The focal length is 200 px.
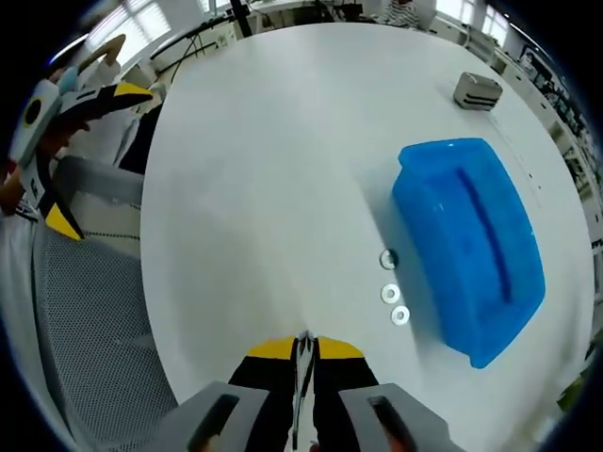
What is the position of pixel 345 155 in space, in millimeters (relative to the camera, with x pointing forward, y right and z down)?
(175, 40, -82)

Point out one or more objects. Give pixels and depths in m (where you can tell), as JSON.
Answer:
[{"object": "blue container", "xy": [471, 236], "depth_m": 0.140}, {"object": "tweezers", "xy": [301, 396]}, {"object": "table", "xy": [254, 170], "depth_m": 0.181}]

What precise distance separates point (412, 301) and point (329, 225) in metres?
0.093

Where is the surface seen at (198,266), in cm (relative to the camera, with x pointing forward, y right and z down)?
(16.4, -9.7, 2.4)

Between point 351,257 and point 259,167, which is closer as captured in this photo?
point 351,257

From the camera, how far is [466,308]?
87mm

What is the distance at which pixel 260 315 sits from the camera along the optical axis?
0.486 feet

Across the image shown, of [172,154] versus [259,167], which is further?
[172,154]

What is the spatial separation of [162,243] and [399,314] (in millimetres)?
237

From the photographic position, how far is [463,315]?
0.304ft

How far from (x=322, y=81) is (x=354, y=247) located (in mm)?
237

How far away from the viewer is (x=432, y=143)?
11.3cm

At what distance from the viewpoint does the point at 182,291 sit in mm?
160

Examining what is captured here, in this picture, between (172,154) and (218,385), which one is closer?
(218,385)

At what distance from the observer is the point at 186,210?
18.1 cm

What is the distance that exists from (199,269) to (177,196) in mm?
93

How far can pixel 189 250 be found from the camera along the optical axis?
16.9 cm

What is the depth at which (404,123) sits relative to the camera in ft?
0.591
